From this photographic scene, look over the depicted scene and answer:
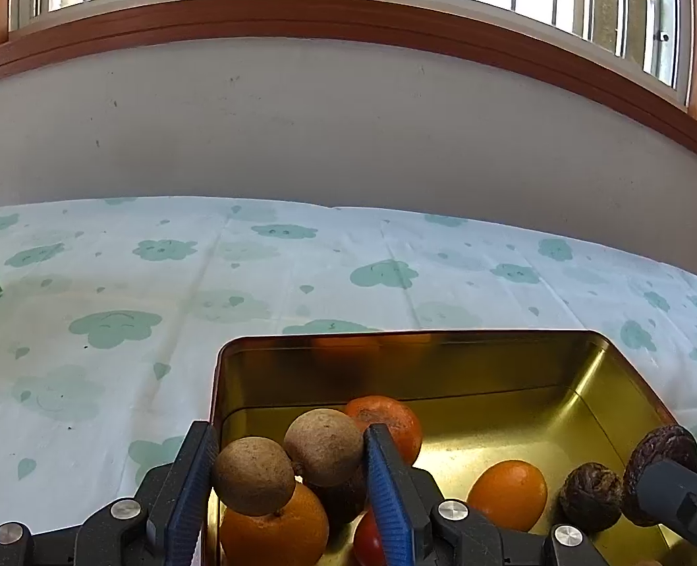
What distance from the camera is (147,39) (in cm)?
46.8

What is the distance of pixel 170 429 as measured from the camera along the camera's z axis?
7.23 inches

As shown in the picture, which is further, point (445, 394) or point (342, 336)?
point (445, 394)

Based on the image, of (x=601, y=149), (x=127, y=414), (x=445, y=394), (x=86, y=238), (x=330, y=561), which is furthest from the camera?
(x=601, y=149)

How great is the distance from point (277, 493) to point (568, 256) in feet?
1.657

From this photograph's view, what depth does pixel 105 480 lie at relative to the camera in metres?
0.149

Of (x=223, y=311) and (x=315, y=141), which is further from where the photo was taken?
(x=315, y=141)

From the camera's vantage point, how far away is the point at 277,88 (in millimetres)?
533

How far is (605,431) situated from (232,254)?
1.103 ft

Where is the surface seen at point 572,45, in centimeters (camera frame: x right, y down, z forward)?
(43.0, -44.5, 57.3)

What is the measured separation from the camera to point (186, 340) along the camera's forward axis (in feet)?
0.816

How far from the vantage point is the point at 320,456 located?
104 mm

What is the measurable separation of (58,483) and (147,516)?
0.130m

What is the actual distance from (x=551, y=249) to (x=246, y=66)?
485mm

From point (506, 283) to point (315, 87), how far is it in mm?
375

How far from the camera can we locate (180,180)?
58.5cm

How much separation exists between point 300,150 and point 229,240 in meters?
0.252

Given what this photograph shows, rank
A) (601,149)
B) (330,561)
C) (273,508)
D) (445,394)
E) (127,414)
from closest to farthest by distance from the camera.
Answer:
(273,508) → (330,561) → (127,414) → (445,394) → (601,149)

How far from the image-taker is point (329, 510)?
14.2 centimetres

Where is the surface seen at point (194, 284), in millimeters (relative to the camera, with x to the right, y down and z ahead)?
(-123, 0, 310)

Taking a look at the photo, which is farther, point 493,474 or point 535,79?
point 535,79

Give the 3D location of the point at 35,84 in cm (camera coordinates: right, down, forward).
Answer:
(-50.5, -36.3, 47.2)

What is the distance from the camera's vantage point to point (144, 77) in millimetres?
502
